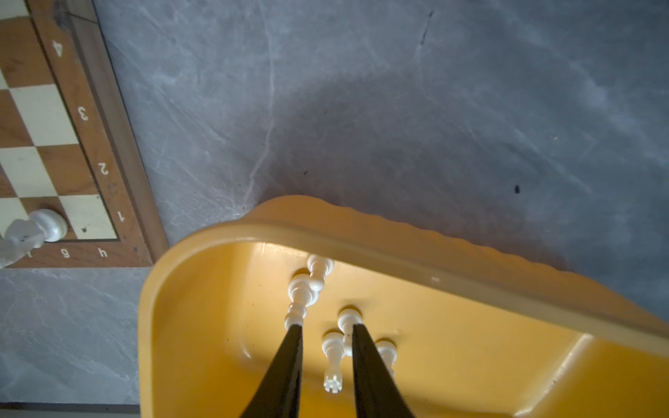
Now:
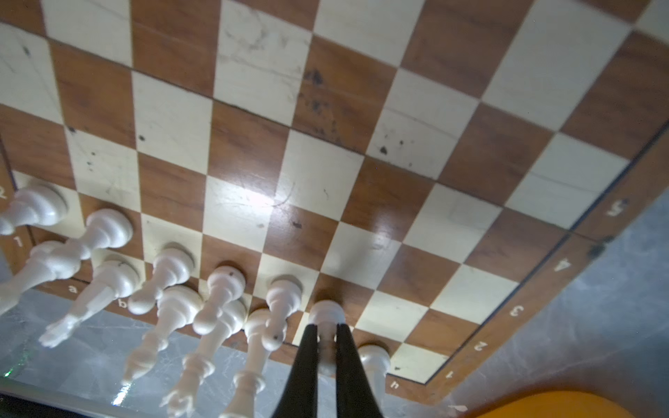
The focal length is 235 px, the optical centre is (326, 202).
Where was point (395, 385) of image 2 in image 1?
[103, 252]
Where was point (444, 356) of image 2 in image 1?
[96, 196]
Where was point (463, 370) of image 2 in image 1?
[123, 204]
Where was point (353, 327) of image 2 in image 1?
[17, 199]
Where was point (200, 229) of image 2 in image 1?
out of view
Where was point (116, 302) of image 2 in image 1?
out of view
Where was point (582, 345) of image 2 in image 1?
[237, 144]
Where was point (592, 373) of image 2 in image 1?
[279, 173]
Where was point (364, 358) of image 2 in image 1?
[29, 220]
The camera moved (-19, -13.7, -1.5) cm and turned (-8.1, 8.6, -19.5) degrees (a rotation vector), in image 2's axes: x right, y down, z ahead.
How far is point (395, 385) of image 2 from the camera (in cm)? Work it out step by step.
Match in image 1: (103, 252)
Lens distortion: small, but non-square pixels can throw off triangulation
Depth: about 13.3 cm
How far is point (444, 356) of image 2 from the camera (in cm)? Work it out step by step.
Match in image 1: (96, 196)
Lens distortion: small, but non-square pixels can throw off triangulation
Depth: about 11.8 cm
